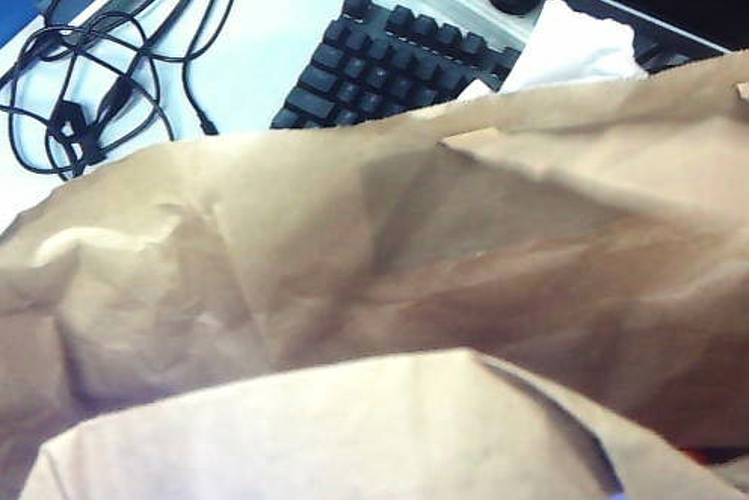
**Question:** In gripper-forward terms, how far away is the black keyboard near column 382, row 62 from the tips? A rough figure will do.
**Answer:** 42 centimetres along the approach axis.

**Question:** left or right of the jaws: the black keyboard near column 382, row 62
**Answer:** The black keyboard near column 382, row 62? right.

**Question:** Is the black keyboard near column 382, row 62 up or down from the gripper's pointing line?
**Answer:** Move down.

